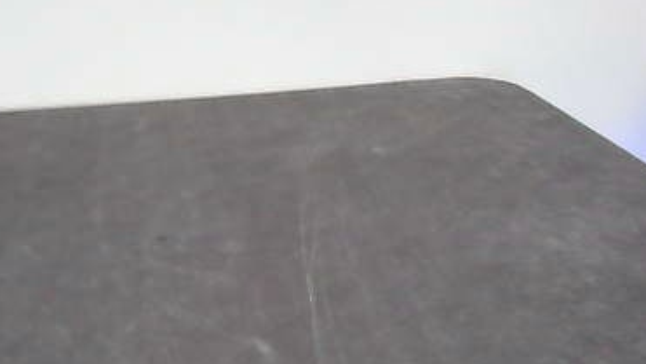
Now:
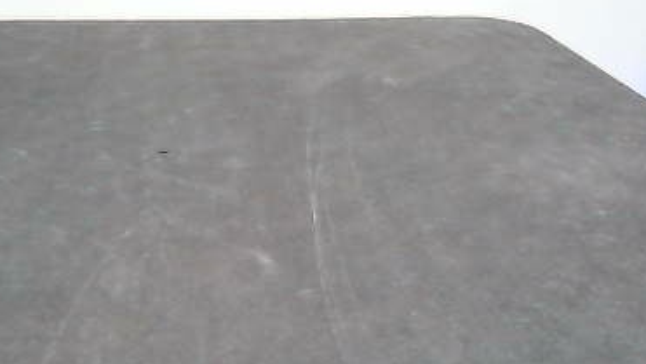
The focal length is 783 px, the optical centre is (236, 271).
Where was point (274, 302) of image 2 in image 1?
out of view
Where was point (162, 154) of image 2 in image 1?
[161, 241]
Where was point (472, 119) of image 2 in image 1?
[461, 187]
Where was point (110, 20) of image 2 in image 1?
[106, 103]
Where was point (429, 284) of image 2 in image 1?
out of view
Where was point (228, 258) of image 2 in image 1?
[228, 349]
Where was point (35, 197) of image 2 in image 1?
[39, 295]
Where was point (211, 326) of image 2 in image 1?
out of view
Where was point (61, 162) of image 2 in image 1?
[63, 257]
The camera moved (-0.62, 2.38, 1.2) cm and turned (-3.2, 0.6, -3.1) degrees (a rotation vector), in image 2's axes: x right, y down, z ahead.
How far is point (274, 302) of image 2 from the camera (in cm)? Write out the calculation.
Same point in image 1: out of view, so can't triangulate
Estimated depth ≈ 36.2 cm
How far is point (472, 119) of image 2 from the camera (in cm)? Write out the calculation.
Same point in image 1: (461, 187)
Lens distortion: small
With the camera's turn undone = (461, 187) rotated by (3.2, -0.6, 3.1) degrees = (459, 155)
Disparity in y = 155 − 119 = 36 px
Pixels from centre = 155 − 271 = -116 px
Depth = (focal length × move down − pixels from centre × move ahead) / disparity = (783 × 2.38 − (-116) × 1.2) / 36 = (1863.54 − (-139.2)) / 36 = 2002.74 / 36 = 55.6 cm
